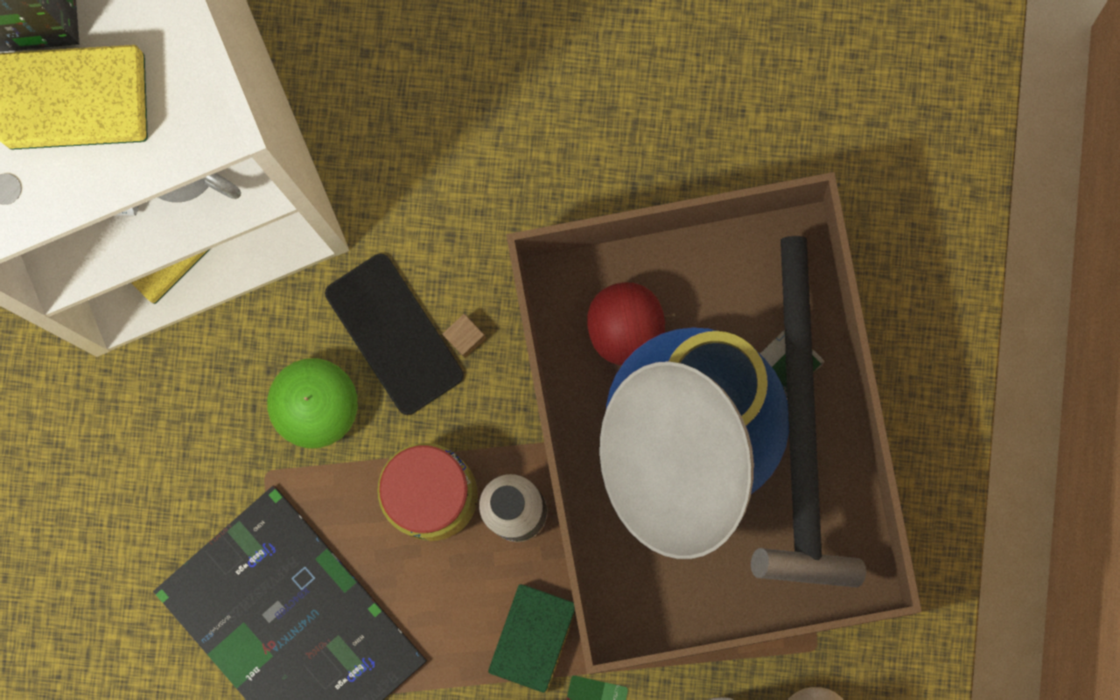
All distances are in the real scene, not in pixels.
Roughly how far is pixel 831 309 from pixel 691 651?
36.4 centimetres

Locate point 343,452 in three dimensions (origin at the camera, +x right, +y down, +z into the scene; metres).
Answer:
(-0.203, 0.096, 2.694)

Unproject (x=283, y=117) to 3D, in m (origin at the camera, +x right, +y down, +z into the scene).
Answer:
(-0.246, -0.206, 2.551)

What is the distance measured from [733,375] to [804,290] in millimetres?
101

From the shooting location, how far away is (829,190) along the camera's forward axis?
2.598 metres

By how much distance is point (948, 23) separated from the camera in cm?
271.3

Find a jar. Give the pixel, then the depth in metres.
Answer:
(427, 492), 2.590 metres

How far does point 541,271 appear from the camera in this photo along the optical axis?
2702mm

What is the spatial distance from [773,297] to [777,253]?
0.139ft

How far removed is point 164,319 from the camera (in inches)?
106.39

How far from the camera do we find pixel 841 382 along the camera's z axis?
2677 mm

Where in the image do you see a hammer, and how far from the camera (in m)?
[802,444], 2.597 m

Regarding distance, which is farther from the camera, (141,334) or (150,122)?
(141,334)

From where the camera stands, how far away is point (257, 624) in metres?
2.667

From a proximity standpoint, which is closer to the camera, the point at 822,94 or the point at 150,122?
the point at 150,122

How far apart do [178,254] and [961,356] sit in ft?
2.432

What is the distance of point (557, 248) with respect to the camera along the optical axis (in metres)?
2.687

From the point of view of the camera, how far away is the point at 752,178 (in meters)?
2.705
